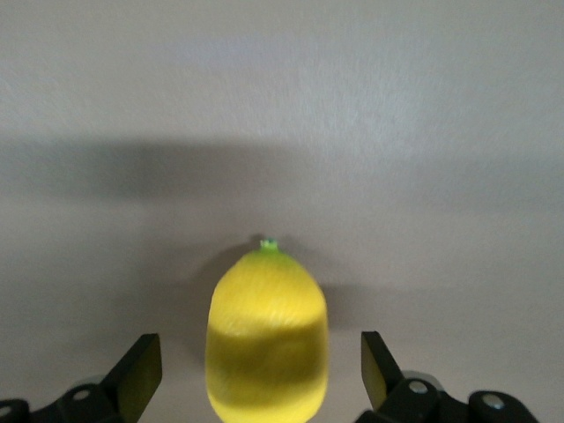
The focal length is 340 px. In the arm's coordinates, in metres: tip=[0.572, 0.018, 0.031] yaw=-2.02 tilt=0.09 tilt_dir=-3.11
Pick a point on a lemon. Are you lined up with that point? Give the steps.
Lemon: pixel (267, 341)
Going straight down, the gripper lands at: (261, 337)
Gap right in the picture ≈ 0.002 m
Gap up in the picture ≈ 0.010 m
Picture right, in the arm's axes = (cos(yaw), sin(yaw)) = (cos(-2.02), sin(-2.02)) = (-0.434, -0.901)
Picture up, in the arm's axes = (-sin(yaw), cos(yaw)) = (0.901, -0.434)
Move = gap right * picture right + gap up * picture up = 0.002 * (-0.434, -0.901) + 0.010 * (0.901, -0.434) = (0.008, -0.006) m
New position = tip + move = (0.572, 0.018) + (0.008, -0.006) = (0.580, 0.012) m
Length of the move = sqrt(0.008^2 + (-0.006)^2) = 0.010 m
Lined up (within 0.02 m)? 0.010 < 0.02, so yes
